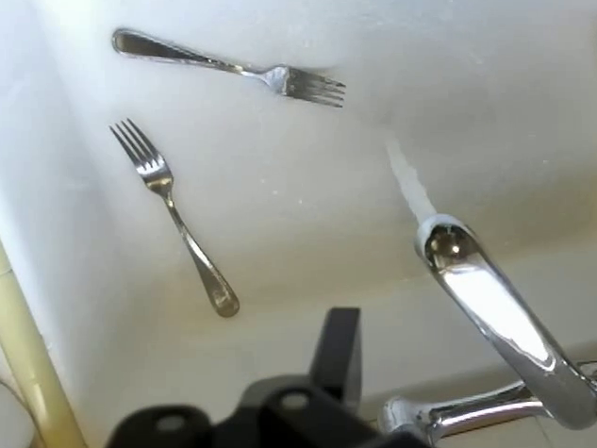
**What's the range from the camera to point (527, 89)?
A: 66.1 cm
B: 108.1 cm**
A

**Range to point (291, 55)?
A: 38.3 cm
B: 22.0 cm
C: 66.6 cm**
C

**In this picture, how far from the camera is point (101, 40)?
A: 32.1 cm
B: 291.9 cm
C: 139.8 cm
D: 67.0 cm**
D

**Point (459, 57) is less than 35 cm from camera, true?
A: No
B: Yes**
A

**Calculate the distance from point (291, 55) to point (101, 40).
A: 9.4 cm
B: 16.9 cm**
B

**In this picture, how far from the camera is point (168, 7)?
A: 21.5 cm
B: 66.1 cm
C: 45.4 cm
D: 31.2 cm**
B

